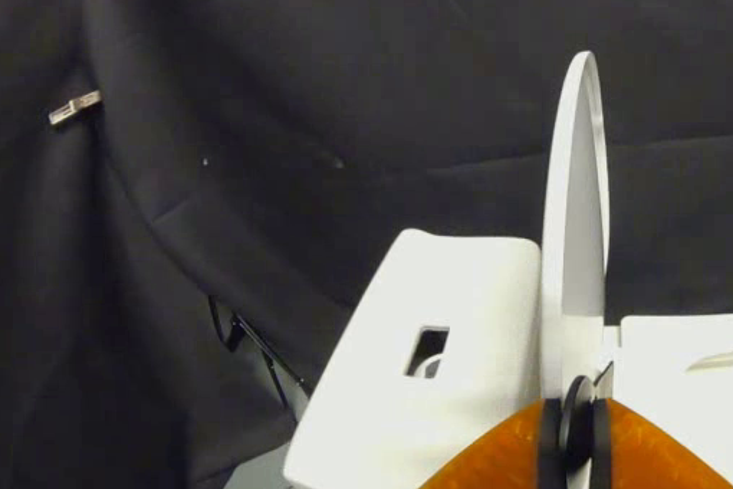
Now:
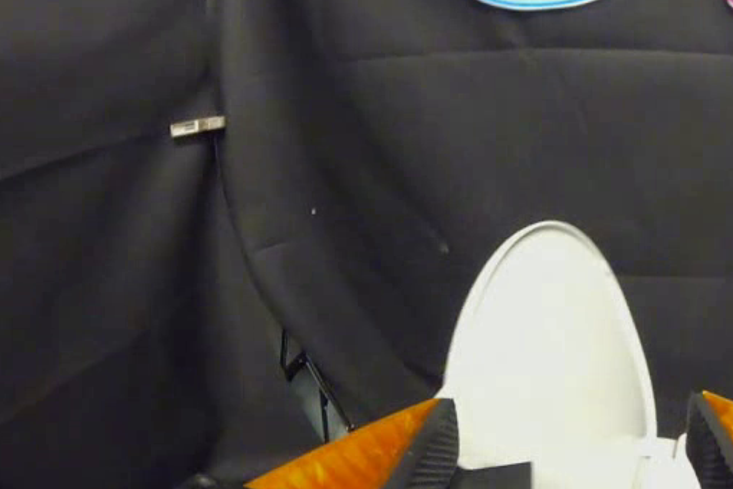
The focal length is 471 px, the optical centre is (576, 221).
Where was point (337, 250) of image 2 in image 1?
[236, 197]
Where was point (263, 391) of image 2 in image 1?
[208, 367]
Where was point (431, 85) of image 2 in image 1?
[296, 1]
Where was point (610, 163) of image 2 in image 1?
[491, 45]
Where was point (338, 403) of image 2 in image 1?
[281, 359]
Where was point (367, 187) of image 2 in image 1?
[250, 122]
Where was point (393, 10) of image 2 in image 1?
out of view
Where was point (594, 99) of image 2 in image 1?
out of view
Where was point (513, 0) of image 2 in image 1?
out of view
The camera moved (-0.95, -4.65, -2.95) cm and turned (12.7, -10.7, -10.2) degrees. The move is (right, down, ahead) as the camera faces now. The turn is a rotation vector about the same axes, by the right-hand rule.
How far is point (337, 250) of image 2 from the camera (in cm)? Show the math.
Match in image 1: (236, 197)
Lens distortion: too large to triangulate
Depth by eye ≈ 85.3 cm
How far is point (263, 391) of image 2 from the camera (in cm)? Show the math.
Match in image 1: (208, 367)
Lens distortion: too large to triangulate
Depth by eye ≈ 88.4 cm
